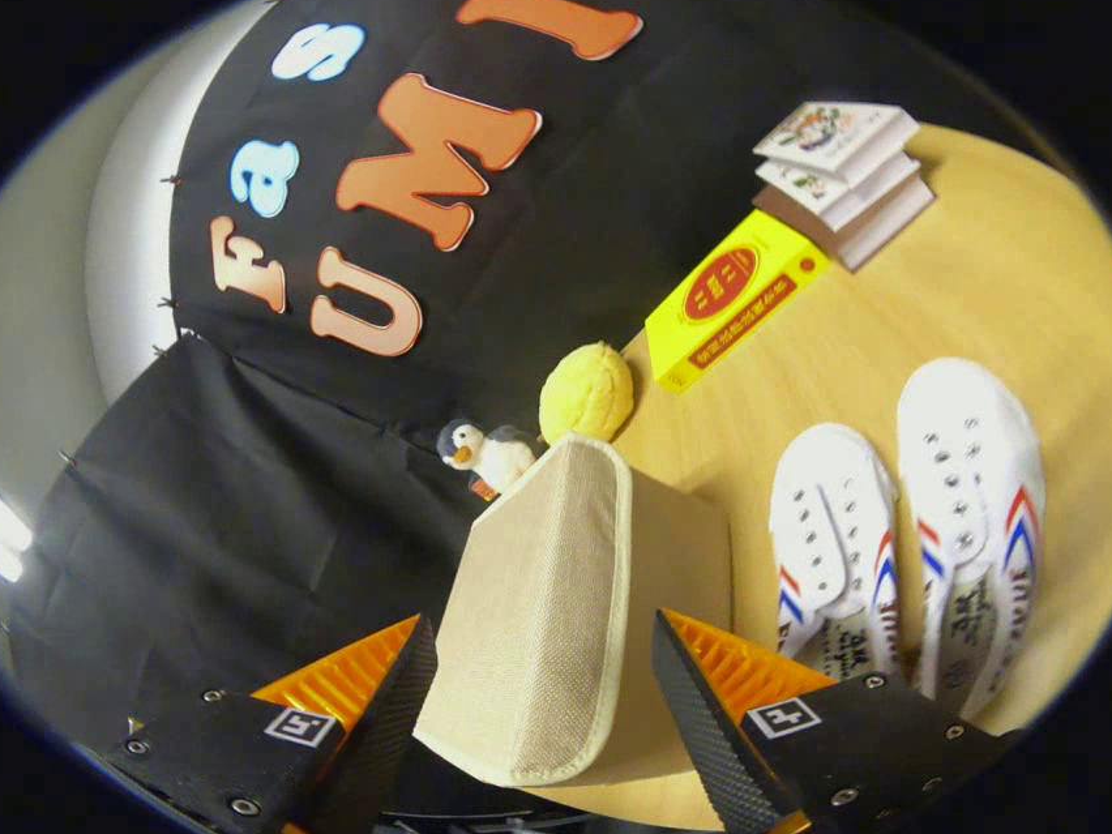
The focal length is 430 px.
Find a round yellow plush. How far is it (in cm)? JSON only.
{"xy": [591, 385], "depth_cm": 48.2}
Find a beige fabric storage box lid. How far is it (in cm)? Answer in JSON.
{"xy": [597, 548], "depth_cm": 19.9}
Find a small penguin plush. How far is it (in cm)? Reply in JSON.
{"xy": [499, 453], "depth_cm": 67.8}
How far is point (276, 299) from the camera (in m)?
0.85
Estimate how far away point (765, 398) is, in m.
0.31
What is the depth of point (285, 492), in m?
0.94
